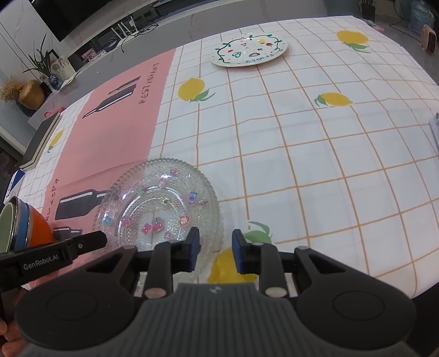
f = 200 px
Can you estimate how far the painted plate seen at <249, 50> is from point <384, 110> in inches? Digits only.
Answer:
9.8
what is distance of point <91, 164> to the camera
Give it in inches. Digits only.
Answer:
12.0
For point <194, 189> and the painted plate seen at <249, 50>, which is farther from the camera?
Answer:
painted plate seen at <249, 50>
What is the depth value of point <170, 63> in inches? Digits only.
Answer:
15.3
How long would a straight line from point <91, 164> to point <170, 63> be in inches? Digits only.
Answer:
10.6
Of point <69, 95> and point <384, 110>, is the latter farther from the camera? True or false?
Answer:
false
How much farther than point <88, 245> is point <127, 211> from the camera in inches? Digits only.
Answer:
1.3
